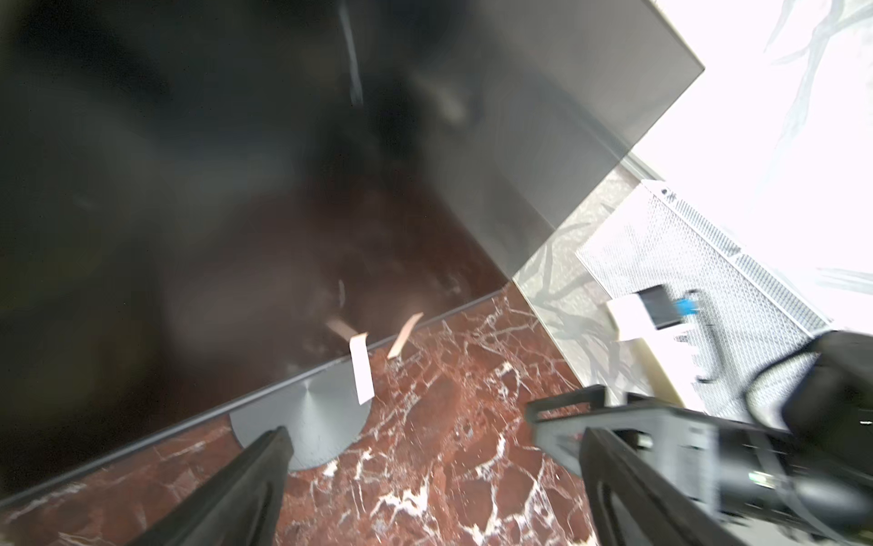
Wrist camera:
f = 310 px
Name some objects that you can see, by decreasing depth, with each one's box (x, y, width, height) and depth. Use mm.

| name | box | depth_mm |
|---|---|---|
| white paper strip | [349, 333, 25, 71] | 330 |
| black flat screen television | [0, 0, 702, 506] | 113 |

